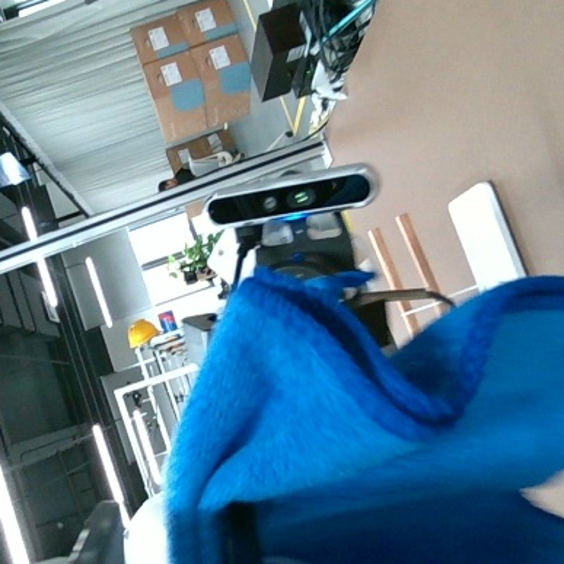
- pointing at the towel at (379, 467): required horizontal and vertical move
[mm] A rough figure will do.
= right: 53, up: 27
